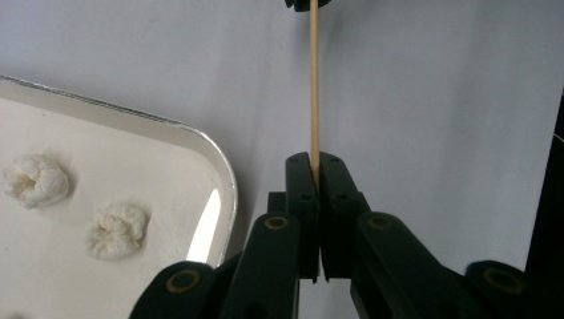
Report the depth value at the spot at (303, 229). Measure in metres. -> 0.076 metres
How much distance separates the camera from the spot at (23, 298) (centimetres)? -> 12.6 centimetres
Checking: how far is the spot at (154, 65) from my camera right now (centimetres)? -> 13.5 centimetres
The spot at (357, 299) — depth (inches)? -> 2.8 inches
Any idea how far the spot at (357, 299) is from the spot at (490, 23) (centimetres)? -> 13.8 centimetres
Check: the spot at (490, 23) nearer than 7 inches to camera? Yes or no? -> yes
